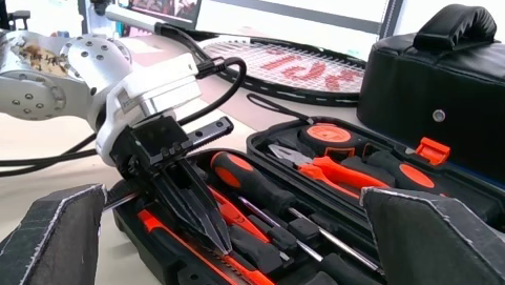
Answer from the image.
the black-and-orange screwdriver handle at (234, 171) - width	0.9 inches
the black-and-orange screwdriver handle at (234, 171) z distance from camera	14.1 inches
